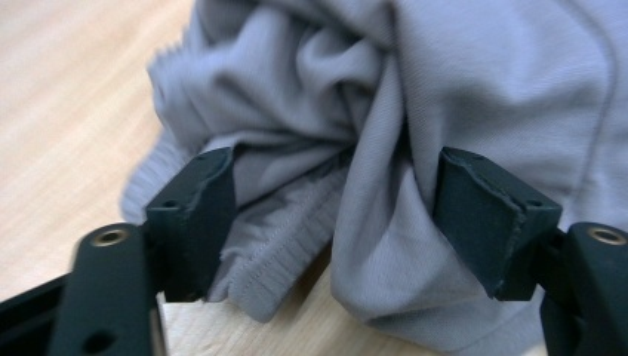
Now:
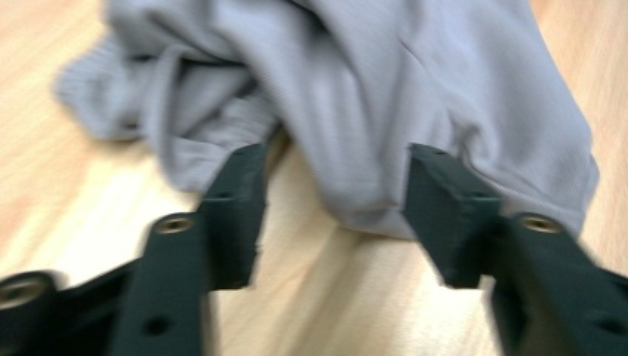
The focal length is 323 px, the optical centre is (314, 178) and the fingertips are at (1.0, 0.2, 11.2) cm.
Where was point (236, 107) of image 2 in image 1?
[299, 190]
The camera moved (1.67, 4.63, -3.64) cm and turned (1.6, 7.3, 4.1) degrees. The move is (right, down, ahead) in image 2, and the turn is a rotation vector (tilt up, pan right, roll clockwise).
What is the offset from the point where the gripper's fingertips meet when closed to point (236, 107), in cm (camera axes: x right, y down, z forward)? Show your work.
Same point in image 1: (299, 190)
Lens distortion: small
With the camera's turn undone = (299, 190) rotated by (-1.6, -7.3, -4.1) degrees = (259, 202)
Parallax in y = 202 - 107 = 95 px
Pixels from centre = 202 - 178 = 24 px
Depth = (focal length · move down - pixels from centre · move ahead) / parallax = (323 · 4.63 - 24 · (-3.64)) / 95 = (1495.49 - (-87.36)) / 95 = 1582.85 / 95 = 16.7 cm
Right of the camera = (x - centre x) · depth / focal length = (236 - 314) · 16.7 / 323 = -4.0 cm
Down from the camera = (y - centre y) · depth / focal length = (107 - 178) · 16.7 / 323 = -3.7 cm
Offset = (right, down, depth) - fingertips = (-4.0, -3.7, 16.7) - (1.0, 0.2, 11.2) = (-5.0, -3.9, 5.5) cm
Between the fingers? no
